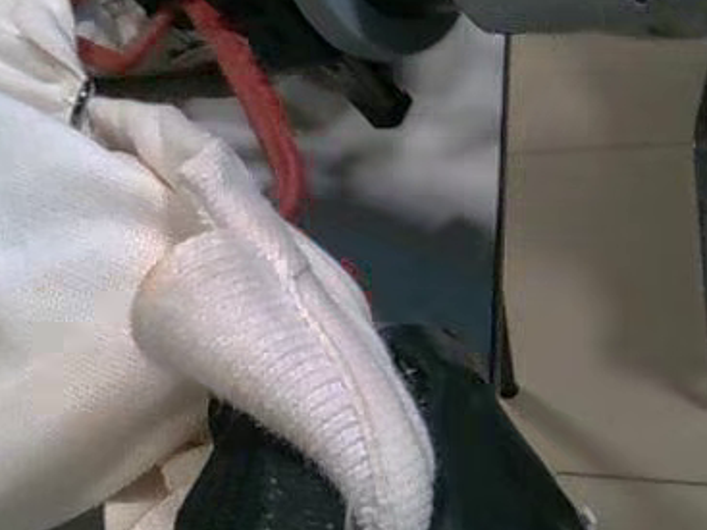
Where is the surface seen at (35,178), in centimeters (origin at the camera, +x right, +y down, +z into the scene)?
(-4.9, -1.3, 11.6)

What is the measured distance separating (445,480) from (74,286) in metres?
0.070

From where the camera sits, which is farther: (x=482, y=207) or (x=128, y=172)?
(x=482, y=207)

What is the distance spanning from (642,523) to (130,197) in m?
0.902

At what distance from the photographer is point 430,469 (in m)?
0.062

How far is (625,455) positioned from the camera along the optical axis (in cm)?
93.2

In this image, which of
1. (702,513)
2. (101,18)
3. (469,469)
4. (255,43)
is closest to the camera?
(469,469)

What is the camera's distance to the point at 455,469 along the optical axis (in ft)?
0.200

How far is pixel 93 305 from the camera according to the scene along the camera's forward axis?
0.109m

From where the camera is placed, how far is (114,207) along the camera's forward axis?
4.38 inches

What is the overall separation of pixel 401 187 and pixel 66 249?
16.4cm

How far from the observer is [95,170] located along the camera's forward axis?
11.4cm

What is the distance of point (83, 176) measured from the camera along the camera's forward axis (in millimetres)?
113

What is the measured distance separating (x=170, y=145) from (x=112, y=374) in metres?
0.034

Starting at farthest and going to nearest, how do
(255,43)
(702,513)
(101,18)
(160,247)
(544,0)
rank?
(702,513) → (101,18) → (255,43) → (544,0) → (160,247)

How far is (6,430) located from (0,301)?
2.1 cm

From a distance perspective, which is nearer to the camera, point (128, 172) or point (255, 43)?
point (128, 172)

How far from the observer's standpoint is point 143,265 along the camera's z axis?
107 mm

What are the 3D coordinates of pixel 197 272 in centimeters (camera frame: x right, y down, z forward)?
(-1.5, 0.1, 7.2)

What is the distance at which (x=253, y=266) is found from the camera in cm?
7.2

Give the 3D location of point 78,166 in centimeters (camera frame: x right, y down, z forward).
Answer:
(-4.1, -1.5, 11.4)

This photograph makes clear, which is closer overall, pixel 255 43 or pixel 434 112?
pixel 255 43
